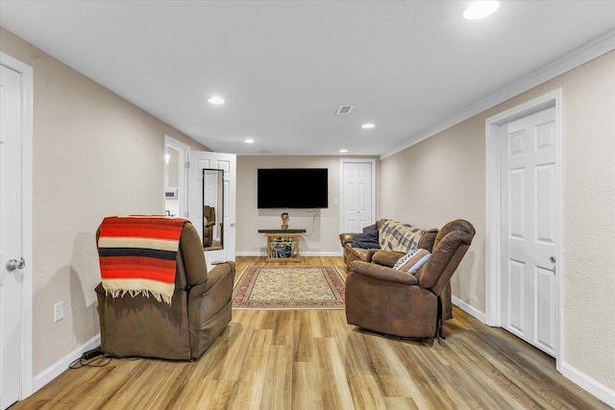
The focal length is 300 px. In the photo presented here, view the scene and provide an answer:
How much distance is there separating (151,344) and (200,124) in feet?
9.25

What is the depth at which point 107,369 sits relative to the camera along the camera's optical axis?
7.34 feet

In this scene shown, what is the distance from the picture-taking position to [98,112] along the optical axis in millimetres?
2658

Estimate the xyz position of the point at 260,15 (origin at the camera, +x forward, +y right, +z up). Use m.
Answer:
(1.68, -0.26, 1.06)

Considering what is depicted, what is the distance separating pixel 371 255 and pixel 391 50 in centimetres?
275

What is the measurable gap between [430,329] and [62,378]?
9.38 ft

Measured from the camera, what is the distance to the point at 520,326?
2.77m

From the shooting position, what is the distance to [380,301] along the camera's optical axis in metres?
2.75

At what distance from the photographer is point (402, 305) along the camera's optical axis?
2674 mm

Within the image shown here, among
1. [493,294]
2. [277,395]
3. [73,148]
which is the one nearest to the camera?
[277,395]

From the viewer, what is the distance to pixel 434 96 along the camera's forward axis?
300 centimetres

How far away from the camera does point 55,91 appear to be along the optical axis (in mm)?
2191

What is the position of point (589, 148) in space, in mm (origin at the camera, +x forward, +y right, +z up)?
(2031, 1913, 385)

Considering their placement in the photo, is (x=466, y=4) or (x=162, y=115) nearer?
(x=466, y=4)

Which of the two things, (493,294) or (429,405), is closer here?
(429,405)

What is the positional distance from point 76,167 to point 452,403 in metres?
3.19

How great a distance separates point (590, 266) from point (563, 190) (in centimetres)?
56

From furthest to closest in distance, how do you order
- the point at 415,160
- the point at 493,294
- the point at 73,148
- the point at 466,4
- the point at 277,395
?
the point at 415,160 > the point at 493,294 > the point at 73,148 > the point at 277,395 > the point at 466,4

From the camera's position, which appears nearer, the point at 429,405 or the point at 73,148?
the point at 429,405

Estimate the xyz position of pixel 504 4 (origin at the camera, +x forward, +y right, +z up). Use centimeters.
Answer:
(158, 103, 106)

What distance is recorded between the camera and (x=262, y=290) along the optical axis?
4.22 meters

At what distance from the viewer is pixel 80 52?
2105mm

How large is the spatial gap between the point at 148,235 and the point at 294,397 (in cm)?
149
